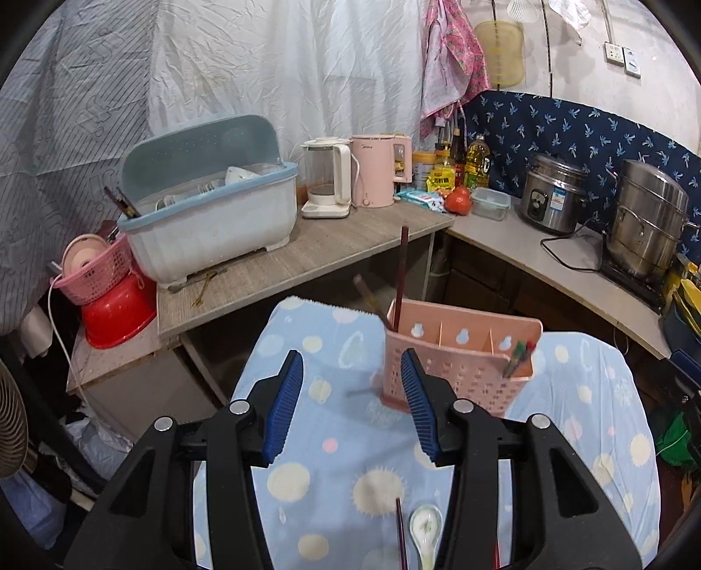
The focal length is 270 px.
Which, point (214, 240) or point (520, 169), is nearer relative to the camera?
point (214, 240)

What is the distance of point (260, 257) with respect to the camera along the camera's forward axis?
23.38 inches

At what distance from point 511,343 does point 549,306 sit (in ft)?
1.666

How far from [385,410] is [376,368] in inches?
2.99

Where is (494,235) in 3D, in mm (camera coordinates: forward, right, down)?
(741, 443, -152)

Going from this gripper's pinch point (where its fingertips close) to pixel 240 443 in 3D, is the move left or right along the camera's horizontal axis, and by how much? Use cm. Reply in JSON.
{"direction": "left", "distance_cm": 3.2}

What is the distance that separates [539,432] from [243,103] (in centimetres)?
85.3

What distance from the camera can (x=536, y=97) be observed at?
735 millimetres

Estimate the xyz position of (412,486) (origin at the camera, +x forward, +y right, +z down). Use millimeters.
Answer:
(250, 74, 241)

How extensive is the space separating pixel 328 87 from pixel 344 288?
30.01 inches

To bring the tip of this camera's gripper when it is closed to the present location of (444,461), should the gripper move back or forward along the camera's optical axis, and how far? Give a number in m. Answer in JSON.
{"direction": "back", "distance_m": 0.067}

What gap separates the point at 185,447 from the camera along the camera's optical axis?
0.060 metres

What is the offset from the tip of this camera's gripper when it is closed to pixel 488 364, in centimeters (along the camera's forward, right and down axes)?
(11.5, 14.2, 4.7)

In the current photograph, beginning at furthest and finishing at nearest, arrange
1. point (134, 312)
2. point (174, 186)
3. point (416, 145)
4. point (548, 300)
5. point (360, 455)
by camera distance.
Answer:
1. point (416, 145)
2. point (548, 300)
3. point (174, 186)
4. point (134, 312)
5. point (360, 455)

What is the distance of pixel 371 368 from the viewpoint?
0.407 meters

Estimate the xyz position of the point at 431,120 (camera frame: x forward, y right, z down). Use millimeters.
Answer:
(1052, 377, -765)

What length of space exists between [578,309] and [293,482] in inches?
30.63

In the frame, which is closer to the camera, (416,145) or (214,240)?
(214,240)

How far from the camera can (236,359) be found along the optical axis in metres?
0.772

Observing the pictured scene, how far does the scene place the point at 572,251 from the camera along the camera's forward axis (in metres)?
0.661

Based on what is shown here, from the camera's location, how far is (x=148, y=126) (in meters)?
0.467

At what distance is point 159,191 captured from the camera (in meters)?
0.536

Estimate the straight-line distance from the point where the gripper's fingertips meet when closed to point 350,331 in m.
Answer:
0.332

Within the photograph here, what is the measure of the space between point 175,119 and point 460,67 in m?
1.140

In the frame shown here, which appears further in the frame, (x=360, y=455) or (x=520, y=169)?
(x=520, y=169)

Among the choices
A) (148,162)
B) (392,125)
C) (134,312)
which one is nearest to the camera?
(148,162)

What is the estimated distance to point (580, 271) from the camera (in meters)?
0.566
